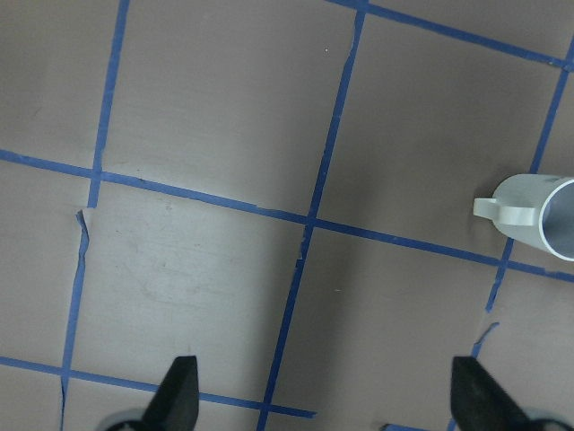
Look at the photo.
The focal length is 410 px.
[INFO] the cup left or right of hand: right
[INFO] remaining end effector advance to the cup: 247 mm
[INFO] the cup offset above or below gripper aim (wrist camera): up by 42 mm
